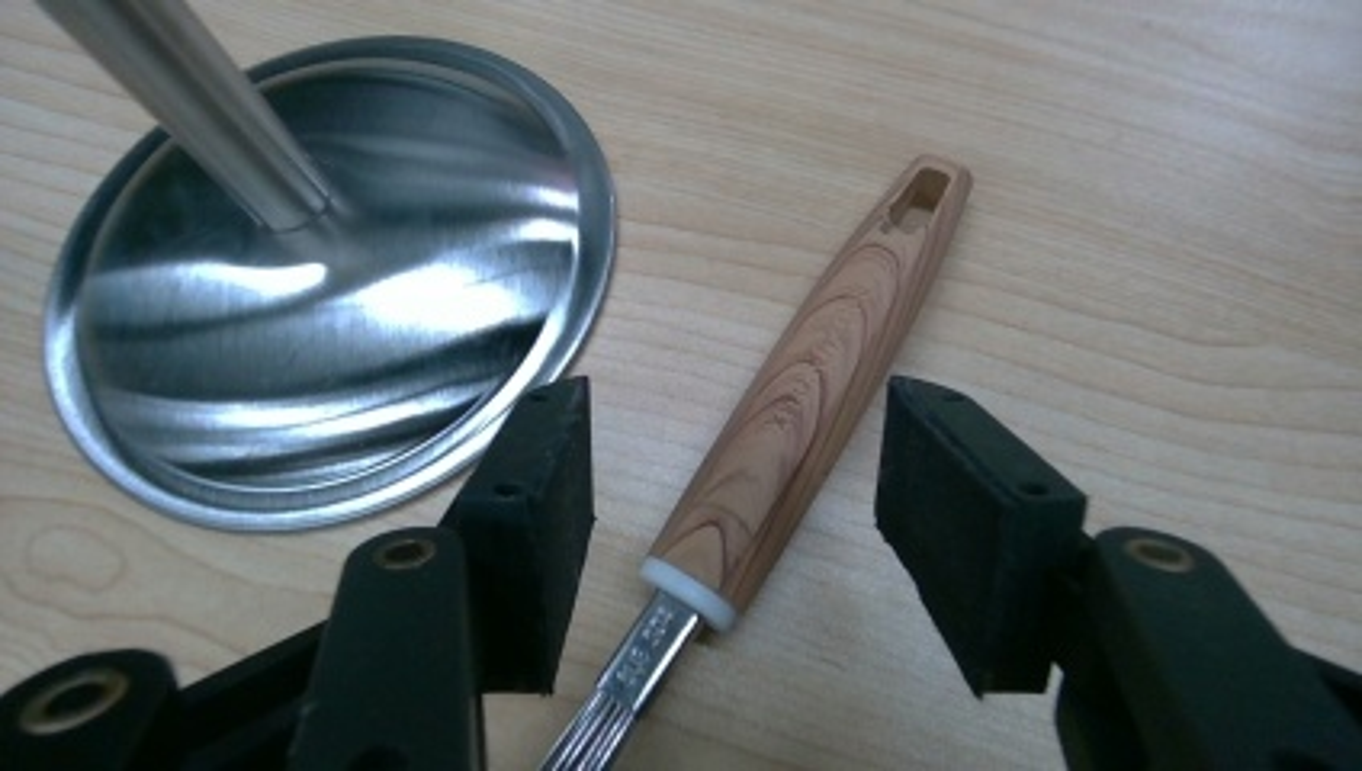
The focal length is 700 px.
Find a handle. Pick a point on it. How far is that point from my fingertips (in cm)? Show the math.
Where the fingertips would meet: pixel (734, 438), depth ≈ 11.2 cm
Handle: pixel (721, 541), depth ≈ 12.6 cm
Ahead = object depth - fingertip depth = 12.6 - 11.2 = 1.4 cm
Right of the fingertips ≈ -0.1 cm
Down from the fingertips ≈ 1.9 cm
Straight-line distance = √(ahead² + right² + down²) = √(1.4² + (-0.1)² + 1.9²) = 2.4 cm
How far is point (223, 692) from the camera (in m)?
0.061
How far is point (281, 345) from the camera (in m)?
0.162
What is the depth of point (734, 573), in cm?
12.5
